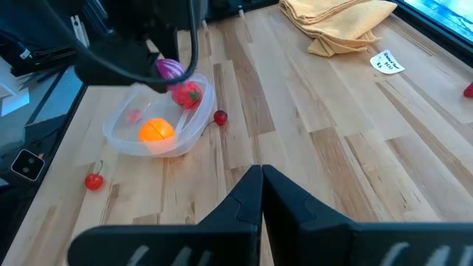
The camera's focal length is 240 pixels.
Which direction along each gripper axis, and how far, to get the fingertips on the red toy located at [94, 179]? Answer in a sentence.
The gripper should go 23.3 cm left, 13.7 cm down and 21.8 cm forward.
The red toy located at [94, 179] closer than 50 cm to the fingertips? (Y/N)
Y
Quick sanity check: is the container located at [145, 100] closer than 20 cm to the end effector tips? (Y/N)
N
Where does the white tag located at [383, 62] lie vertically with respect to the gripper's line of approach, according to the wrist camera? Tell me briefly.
That's 2.5 cm up, gripper frame.
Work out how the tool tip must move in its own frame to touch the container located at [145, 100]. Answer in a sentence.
It's 20.0 cm left, 5.0 cm down and 37.2 cm forward in the gripper's frame.
